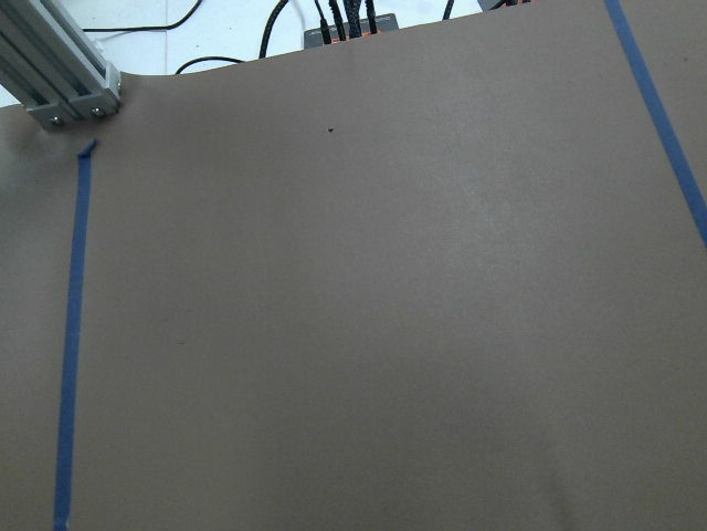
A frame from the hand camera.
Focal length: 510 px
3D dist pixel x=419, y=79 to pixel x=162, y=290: 23.2 centimetres
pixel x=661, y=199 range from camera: 31.3 centimetres
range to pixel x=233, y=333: 31.7 centimetres
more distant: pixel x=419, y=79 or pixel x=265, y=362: Pixel x=419, y=79
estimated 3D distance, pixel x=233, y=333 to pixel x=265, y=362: 2.9 centimetres
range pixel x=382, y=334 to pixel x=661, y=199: 19.0 centimetres
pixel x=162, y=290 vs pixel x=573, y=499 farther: Pixel x=162, y=290
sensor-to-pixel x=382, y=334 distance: 30.5 centimetres
